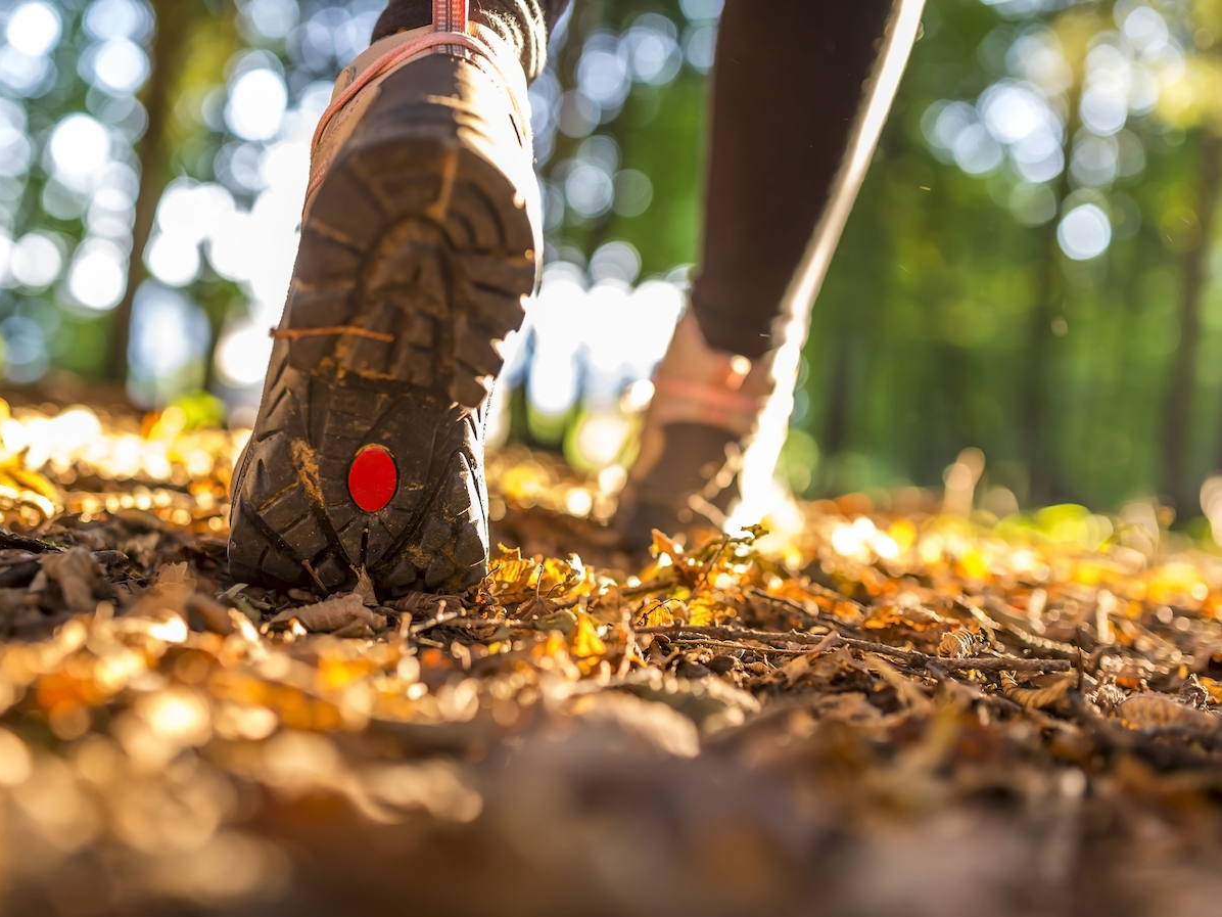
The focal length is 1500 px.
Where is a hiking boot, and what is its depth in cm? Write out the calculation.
Pixel: (392, 323)
Endpoints: (338, 589), (460, 25)
Apparent size = sqrt((460 - 338)^2 + (589 - 25)^2) = 577 px
Actual size: about 24.0 cm
Distance from the camera = focal length * actual size / apparent size = 1500 * 24.0 / 577 = 62.4 cm
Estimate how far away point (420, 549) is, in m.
0.639
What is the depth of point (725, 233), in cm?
73.3
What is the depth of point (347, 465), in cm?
62.9
